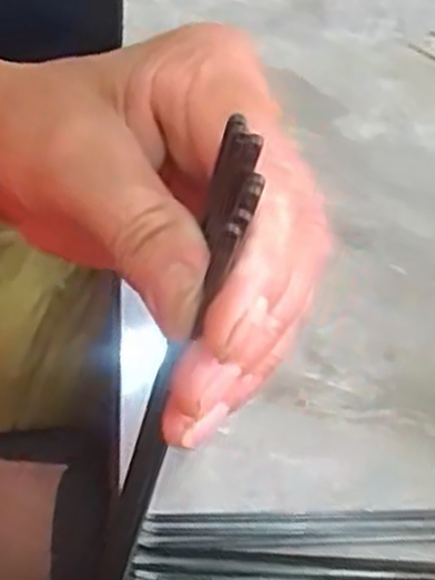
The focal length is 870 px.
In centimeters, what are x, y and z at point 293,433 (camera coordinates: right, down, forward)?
(3.5, 6.7, 40.6)

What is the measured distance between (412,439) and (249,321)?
0.814ft

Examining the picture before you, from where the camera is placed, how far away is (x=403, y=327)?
44.9 centimetres

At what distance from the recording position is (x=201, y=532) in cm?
36.0

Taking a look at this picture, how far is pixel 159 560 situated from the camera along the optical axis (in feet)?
1.155

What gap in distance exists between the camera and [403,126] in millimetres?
544

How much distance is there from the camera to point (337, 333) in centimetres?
44.1

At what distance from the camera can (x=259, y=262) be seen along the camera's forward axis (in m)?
0.190

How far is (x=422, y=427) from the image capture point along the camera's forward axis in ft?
1.371

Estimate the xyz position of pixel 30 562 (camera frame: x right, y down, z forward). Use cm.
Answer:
(-11.0, 16.0, 50.4)

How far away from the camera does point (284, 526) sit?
36.3 cm

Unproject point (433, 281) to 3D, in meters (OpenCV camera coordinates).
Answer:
(0.116, -0.005, 0.472)

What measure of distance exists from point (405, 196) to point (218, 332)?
341 millimetres

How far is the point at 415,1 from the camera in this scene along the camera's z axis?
625mm

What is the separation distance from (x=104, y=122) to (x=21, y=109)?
0.029m
